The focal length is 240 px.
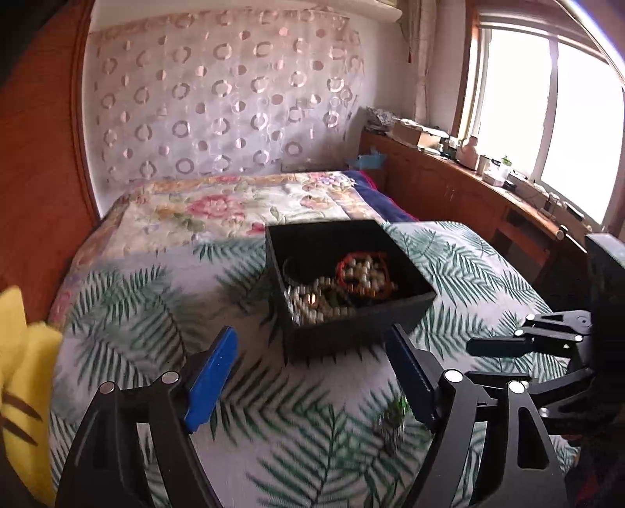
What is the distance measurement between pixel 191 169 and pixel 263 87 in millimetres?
886

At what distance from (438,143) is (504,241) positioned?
0.93 meters

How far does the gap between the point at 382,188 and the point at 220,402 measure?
6.524ft

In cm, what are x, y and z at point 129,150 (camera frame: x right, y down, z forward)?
(-147.4, -93.2, 134.6)

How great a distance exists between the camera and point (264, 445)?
13.1 centimetres

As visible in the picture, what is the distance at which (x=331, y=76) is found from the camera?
5.102ft

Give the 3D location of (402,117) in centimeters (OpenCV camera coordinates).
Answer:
(84.5, -138.4, 180.9)

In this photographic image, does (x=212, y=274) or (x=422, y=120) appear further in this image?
(x=422, y=120)

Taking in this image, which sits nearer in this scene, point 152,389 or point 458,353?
point 152,389

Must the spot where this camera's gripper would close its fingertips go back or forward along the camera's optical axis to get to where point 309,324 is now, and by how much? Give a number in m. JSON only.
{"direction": "forward", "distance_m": 0.022}

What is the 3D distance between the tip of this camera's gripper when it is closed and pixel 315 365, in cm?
7.5

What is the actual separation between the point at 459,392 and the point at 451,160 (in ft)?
6.22

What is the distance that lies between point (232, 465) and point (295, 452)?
0.05 m

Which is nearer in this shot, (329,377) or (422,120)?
(329,377)

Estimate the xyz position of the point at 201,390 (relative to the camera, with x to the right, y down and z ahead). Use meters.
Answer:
(-0.039, 0.044, 0.070)

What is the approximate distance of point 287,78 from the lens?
1.48 meters

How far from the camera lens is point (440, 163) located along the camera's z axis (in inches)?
51.90

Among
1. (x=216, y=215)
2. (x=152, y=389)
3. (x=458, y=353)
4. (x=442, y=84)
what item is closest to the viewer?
(x=152, y=389)

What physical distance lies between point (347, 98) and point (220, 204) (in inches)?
61.90

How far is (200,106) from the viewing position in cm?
140.2

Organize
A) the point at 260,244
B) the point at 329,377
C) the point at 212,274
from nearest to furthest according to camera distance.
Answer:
the point at 329,377 < the point at 212,274 < the point at 260,244

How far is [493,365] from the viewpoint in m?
0.19

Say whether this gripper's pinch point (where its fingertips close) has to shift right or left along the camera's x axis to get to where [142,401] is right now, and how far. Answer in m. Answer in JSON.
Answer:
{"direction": "left", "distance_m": 0.055}

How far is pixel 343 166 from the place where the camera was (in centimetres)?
213.6

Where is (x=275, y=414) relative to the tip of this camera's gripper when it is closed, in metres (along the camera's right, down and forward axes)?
(-0.026, 0.074, 0.021)

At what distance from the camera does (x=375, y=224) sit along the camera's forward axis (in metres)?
0.27

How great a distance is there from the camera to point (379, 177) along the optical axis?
183.0 centimetres
